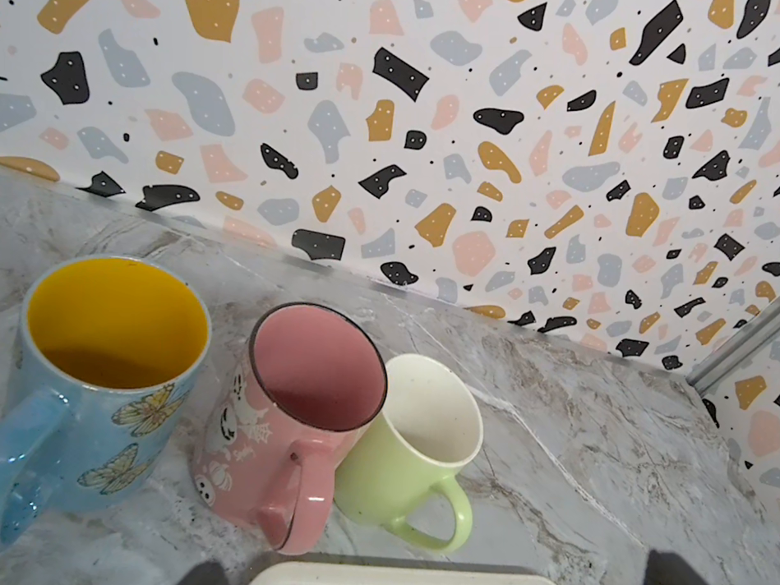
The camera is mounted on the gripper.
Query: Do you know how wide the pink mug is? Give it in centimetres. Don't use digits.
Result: Seven centimetres.
